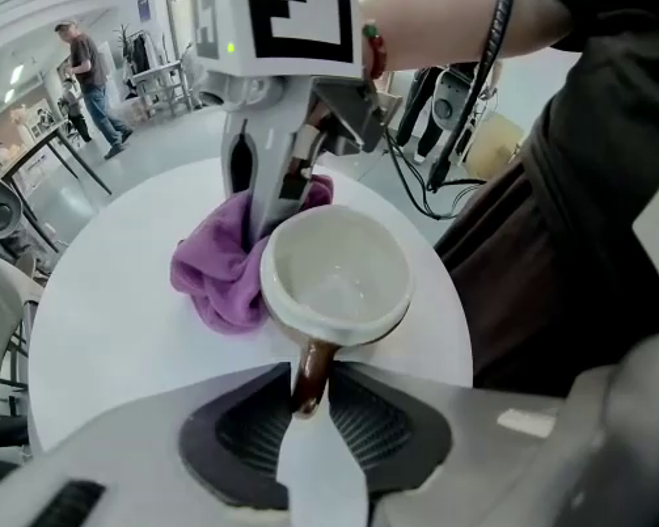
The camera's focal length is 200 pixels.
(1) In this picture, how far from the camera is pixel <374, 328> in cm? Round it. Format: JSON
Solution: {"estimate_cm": 10}
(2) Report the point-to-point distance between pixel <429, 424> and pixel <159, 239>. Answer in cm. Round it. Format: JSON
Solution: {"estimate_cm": 27}
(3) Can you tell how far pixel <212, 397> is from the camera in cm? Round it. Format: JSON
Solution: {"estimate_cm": 6}
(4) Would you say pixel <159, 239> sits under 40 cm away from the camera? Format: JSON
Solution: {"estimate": true}
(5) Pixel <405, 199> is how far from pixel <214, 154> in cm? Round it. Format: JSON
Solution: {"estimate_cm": 174}
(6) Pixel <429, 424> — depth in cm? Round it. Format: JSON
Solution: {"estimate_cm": 5}
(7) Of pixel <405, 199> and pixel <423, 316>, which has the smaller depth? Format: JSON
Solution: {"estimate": "pixel <423, 316>"}
